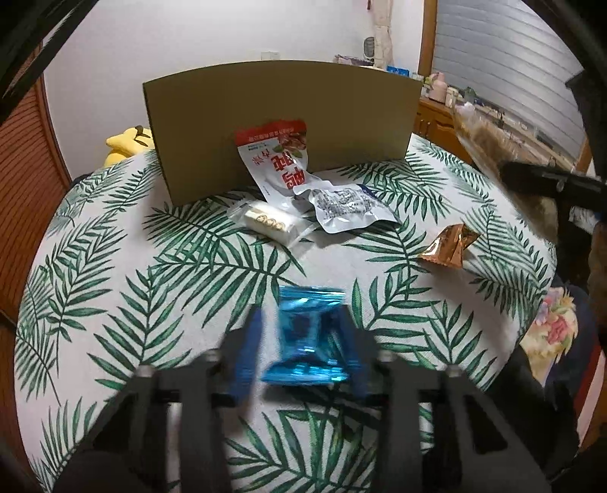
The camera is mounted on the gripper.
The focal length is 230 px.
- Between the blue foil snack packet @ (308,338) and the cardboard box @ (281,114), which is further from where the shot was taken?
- the cardboard box
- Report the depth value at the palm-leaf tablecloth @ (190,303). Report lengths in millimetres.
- approx. 132mm
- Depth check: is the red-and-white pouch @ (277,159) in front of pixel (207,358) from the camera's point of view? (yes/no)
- no
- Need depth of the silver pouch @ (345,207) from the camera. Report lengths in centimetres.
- approx. 17.7cm
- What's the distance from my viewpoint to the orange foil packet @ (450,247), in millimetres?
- approx. 155mm
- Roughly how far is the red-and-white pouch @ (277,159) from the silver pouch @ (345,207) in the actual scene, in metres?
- approx. 0.075m
